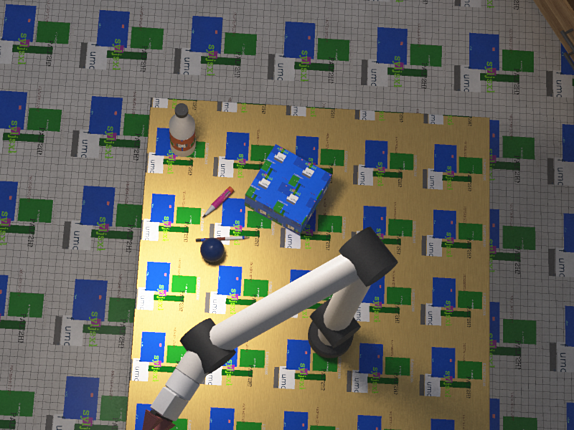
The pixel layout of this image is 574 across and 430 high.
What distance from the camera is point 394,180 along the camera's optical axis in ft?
11.563

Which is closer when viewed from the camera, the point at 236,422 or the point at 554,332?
the point at 236,422

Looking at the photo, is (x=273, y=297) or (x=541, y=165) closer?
(x=273, y=297)

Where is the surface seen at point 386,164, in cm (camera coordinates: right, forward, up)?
(23.8, 353.6, 12.1)

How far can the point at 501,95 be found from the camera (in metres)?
4.342

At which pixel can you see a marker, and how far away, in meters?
(219, 200), 3.469 meters

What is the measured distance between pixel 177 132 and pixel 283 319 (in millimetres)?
669

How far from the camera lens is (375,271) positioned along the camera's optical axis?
2.789 m

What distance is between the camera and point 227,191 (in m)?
3.476

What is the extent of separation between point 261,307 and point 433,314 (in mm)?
668

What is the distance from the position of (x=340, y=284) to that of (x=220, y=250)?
61.9 centimetres

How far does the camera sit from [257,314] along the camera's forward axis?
113.76 inches

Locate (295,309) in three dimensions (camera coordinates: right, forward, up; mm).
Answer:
(16, 2872, -185)

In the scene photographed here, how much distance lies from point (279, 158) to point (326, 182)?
0.125 m

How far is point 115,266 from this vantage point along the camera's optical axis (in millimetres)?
4122

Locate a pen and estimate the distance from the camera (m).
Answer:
(224, 238), 3.449 m

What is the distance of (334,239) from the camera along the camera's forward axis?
3.471m

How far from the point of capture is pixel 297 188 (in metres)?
3.415

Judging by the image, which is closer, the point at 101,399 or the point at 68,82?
the point at 101,399
